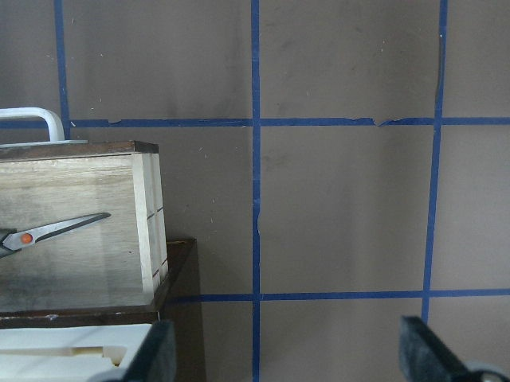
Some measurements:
- What direction, left or right, puts the gripper in line with the scissors seen at (x=13, y=240)?
- It's left for the scissors seen at (x=13, y=240).
- lateral delta fingertips to the handle seen at (x=59, y=134)
- Maybe 8.8 in left.
- How much approach distance remains between the fingertips and the handle seen at (x=59, y=134)?
- Something like 9.5 in.
- Approach-axis distance from fingertips to the scissors seen at (x=13, y=240), please.
- I'd say 7.3 in.
